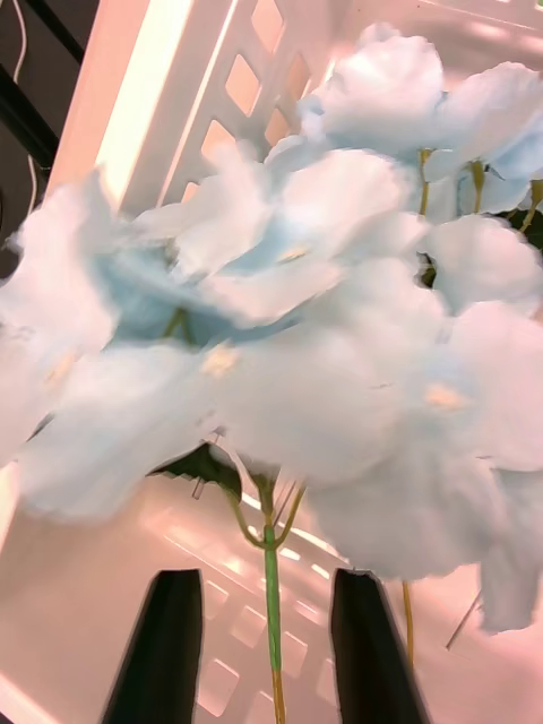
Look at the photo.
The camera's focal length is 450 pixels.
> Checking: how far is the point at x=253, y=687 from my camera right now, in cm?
Roughly 20.5 centimetres.
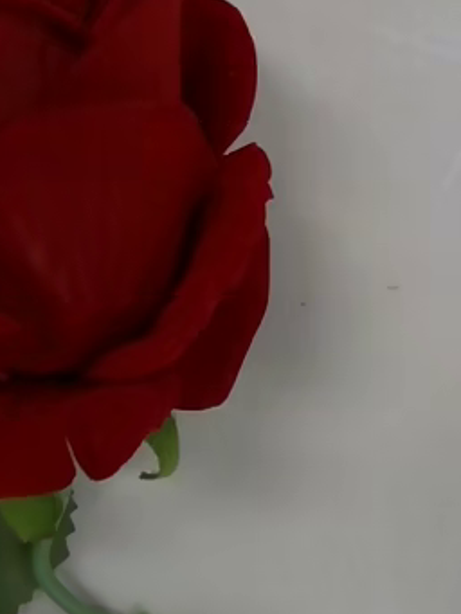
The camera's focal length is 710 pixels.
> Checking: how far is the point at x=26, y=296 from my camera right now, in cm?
Roughly 9.3 centimetres.
